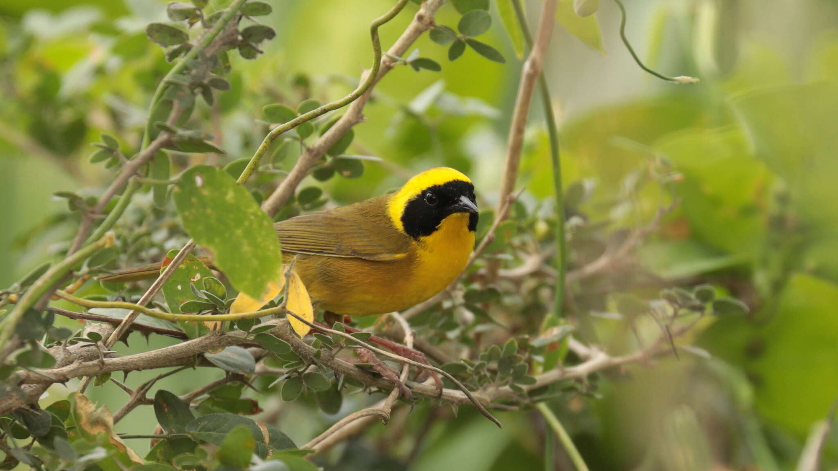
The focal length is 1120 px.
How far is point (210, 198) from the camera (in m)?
0.233
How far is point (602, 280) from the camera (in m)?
0.371
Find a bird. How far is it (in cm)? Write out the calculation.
Location: (378, 247)
Edges: (107, 281), (475, 224)
Span in pixels = √((475 − 107)² + (281 − 224)²) = 372 px
Physical span ≈ 12.3 cm
Depth = focal length × physical span / span in pixels = 1120 × 12.3 / 372 = 37.0 cm
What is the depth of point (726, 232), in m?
0.384
